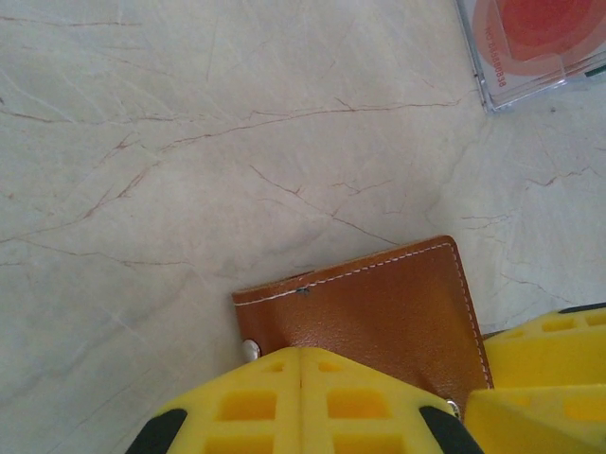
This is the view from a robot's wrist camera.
**Question:** Which edge of the image, left or right, should be trimmed inward to remove the wallet near (379, 304) while keeping the red card near (535, 29)?
**Answer:** left

**Question:** Scanning upward from the bottom edge of the image, which of the wallet near (379, 304) or the red card near (535, 29) do you hit last?
**Answer:** the red card

